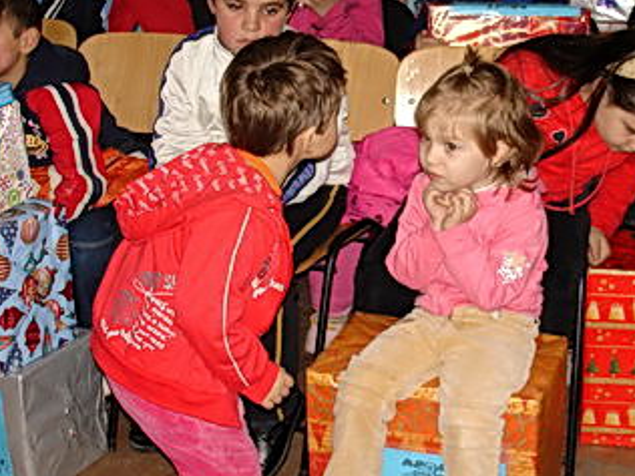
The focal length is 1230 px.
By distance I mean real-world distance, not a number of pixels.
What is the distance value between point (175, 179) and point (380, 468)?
0.70 meters

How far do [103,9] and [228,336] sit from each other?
238 cm

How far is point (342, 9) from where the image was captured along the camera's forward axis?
3865 mm

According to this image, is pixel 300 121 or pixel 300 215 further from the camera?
pixel 300 215

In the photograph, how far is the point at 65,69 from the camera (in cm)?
320

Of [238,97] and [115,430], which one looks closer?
[238,97]

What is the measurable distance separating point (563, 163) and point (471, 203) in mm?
514

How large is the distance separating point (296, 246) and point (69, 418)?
0.69 metres

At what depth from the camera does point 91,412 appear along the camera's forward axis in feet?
9.90

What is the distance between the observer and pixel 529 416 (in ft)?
7.51

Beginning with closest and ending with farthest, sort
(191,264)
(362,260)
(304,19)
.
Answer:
(191,264)
(362,260)
(304,19)

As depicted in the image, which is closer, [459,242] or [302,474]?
[459,242]

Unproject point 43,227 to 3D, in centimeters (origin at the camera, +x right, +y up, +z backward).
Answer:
(-61, 2, -279)

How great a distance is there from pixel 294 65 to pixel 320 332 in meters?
0.72

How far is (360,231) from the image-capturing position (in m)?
2.87

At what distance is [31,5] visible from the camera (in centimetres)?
318

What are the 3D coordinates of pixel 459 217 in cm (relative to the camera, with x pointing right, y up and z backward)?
(28, 4, -241)

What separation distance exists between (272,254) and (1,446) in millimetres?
1043

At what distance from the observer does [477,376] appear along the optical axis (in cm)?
231

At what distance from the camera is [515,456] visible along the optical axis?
2.33 m

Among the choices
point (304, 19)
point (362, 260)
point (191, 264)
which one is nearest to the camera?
point (191, 264)

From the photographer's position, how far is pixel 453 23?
3.14 m

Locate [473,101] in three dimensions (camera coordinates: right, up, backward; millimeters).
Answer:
(302, 265, -2370)
